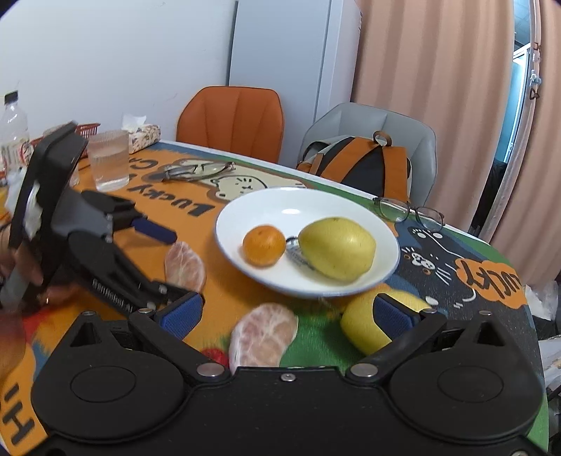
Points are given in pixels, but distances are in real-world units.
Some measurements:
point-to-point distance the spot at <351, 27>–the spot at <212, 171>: 112.4 centimeters
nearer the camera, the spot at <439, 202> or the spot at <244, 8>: the spot at <244, 8>
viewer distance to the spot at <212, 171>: 49.7 centimeters
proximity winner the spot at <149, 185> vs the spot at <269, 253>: the spot at <269, 253>
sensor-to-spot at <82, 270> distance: 13.7 centimeters
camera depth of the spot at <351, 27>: 98.6 centimeters
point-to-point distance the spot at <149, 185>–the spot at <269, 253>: 30.6 centimeters
